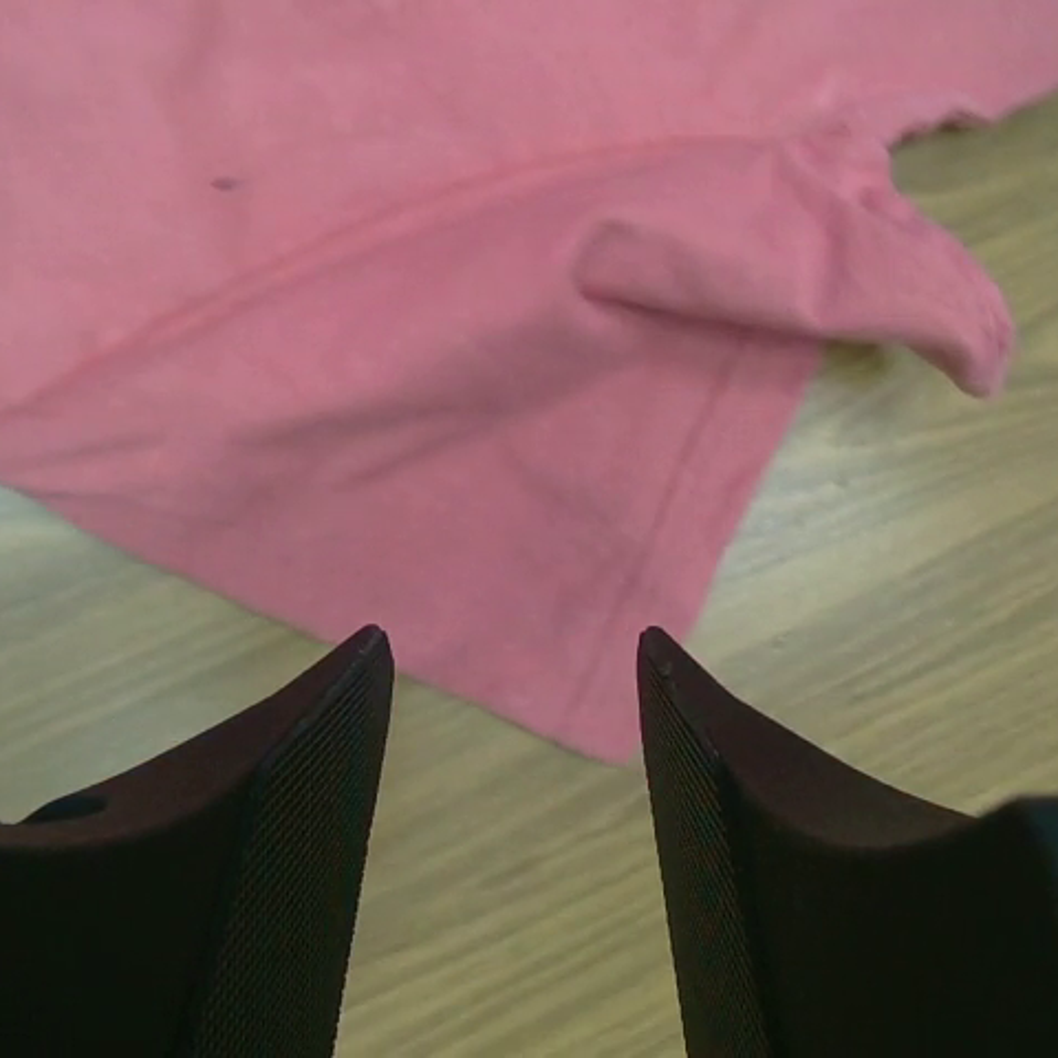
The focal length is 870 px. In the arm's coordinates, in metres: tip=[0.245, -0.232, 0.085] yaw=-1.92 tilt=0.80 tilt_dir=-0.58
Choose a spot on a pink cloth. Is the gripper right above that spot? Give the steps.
Pink cloth: at (411, 318)
Spot straight below the gripper: (456, 586)
Gap right in the image ~ -0.011 m
Gap up in the image ~ 0.066 m
Image right, in the arm's axes = (cos(yaw), sin(yaw)) = (cos(-1.92), sin(-1.92)) = (-0.342, -0.940)
Image up, in the arm's axes = (-sin(yaw), cos(yaw)) = (0.940, -0.342)
Move = gap right * image right + gap up * image up = -0.011 * (-0.342, -0.940) + 0.066 * (0.940, -0.342) = (0.066, -0.012) m
New position = tip + move = (0.245, -0.232) + (0.066, -0.012) = (0.311, -0.244) m
Length of the move = sqrt(0.066**2 + (-0.012)**2) = 0.067 m
Lined up (within 0.02 m)? 0.067 >= 0.02, so no
